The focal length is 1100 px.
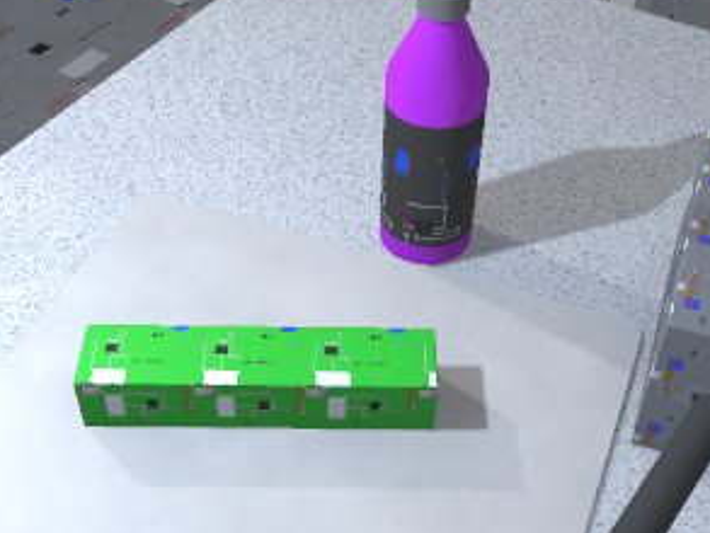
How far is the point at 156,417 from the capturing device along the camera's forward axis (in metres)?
0.610

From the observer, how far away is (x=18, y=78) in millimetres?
2032

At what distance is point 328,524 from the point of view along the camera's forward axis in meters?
0.570

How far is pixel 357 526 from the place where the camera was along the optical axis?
569 mm

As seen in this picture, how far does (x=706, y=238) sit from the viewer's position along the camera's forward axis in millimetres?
599

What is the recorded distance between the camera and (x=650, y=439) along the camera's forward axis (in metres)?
0.608

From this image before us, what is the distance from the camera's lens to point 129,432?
0.613 m

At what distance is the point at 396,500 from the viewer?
582 mm
